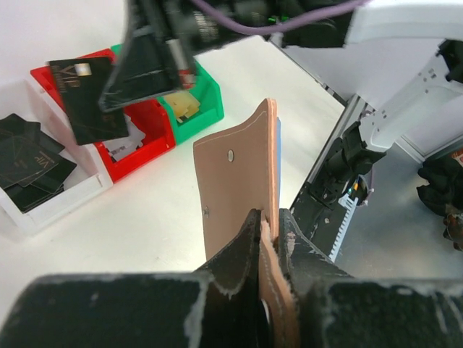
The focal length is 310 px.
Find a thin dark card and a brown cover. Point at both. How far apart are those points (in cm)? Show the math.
Thin dark card: pixel (81, 74), depth: about 30.4 cm
Brown cover: pixel (236, 181), depth: about 16.7 cm
Gap in the image plane: about 19.8 cm
Depth gap = 30.4 - 16.7 = 13.7 cm
Distance = sqrt(gap in the image plane^2 + depth gap^2) = sqrt(19.8^2 + 13.7^2) = 24.1 cm
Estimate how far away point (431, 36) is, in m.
0.367
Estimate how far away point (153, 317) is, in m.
0.031
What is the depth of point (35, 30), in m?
0.533
